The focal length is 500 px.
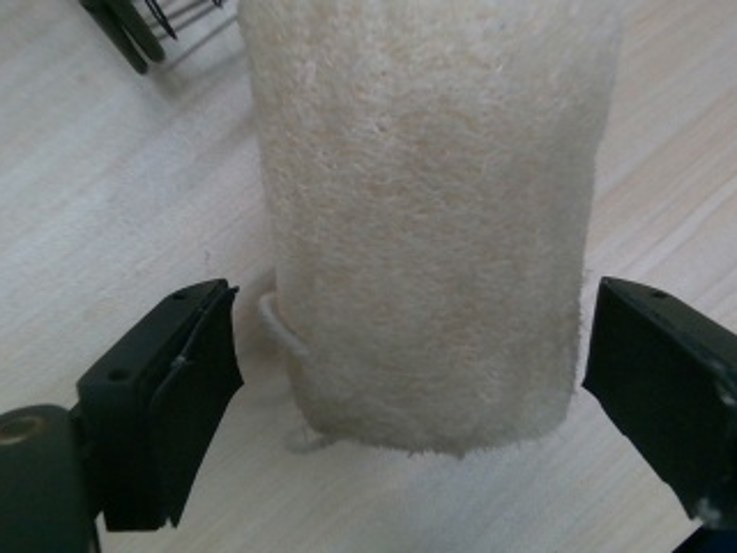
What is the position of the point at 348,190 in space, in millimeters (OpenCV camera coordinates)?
(-3, -12, 72)

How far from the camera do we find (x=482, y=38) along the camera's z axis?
64mm

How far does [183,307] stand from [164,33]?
0.07m

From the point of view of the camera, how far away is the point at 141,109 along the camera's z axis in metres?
0.12

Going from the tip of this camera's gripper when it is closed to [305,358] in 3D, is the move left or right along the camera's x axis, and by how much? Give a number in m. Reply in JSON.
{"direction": "left", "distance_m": 0.019}

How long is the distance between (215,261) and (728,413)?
10.6 centimetres

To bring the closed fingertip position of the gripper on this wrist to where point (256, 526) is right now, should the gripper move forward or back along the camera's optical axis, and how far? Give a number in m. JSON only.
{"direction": "forward", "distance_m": 0.021}

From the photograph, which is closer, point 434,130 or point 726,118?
point 434,130

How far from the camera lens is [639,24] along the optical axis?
0.14 meters

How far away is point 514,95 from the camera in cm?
6.7

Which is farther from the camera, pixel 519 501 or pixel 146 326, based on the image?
pixel 519 501

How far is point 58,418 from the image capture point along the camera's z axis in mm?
64

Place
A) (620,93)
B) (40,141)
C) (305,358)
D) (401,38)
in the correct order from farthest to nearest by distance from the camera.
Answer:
(620,93) > (40,141) > (305,358) > (401,38)

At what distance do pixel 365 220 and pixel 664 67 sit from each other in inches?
4.74

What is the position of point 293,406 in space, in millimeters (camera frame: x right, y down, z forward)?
(-20, 35, 133)

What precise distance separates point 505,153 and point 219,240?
0.08 metres

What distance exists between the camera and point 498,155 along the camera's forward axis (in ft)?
0.23

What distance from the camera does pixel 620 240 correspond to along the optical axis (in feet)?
0.48

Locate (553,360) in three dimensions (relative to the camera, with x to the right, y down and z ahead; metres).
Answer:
(0.030, 0.014, 0.082)

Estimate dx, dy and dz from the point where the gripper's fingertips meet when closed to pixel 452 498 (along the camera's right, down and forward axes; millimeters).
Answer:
(16, 57, 31)

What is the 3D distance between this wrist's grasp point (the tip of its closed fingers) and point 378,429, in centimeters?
3.5

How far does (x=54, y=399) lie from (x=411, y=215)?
0.10 meters

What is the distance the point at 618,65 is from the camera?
13.9 cm

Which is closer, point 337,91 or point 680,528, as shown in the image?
point 337,91

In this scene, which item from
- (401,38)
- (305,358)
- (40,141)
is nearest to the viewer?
(401,38)

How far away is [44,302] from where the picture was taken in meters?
0.12

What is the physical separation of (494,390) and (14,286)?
0.11 m
